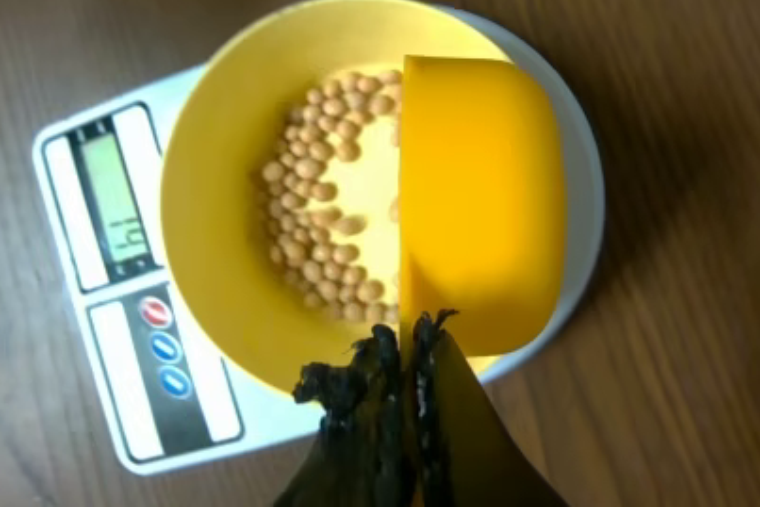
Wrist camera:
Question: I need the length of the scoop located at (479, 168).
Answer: 59 mm.

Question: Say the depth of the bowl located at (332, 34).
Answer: 191 mm.

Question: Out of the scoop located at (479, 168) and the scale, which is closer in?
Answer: The scoop.

